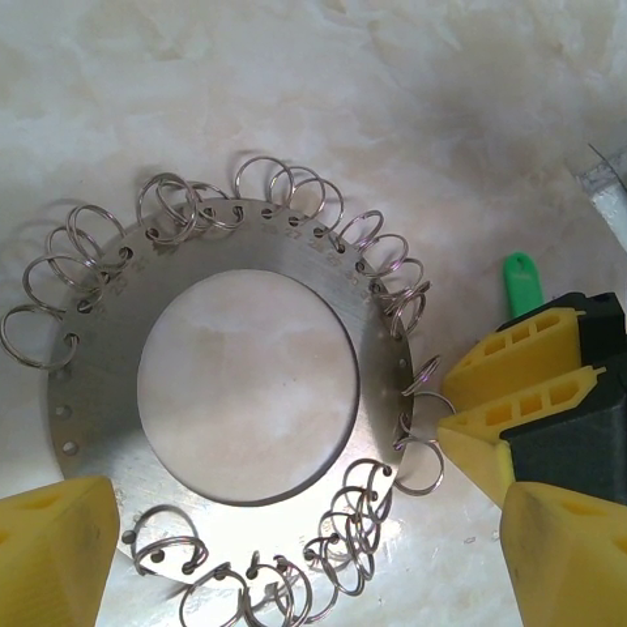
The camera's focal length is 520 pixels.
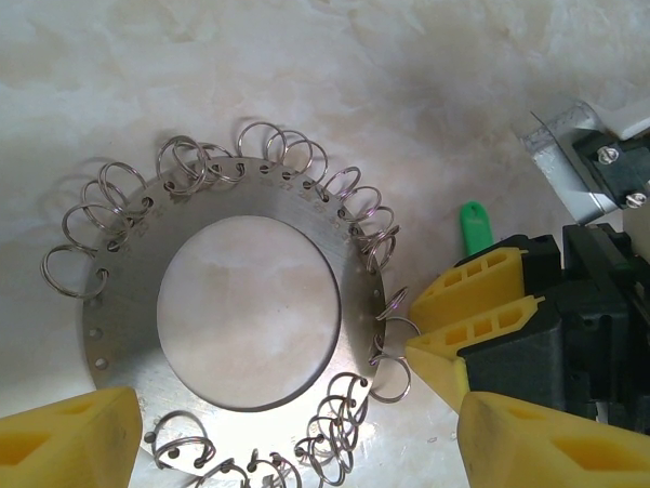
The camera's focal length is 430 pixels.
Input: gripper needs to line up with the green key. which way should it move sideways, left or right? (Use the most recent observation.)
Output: Right.
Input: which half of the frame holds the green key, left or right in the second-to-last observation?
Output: Right.
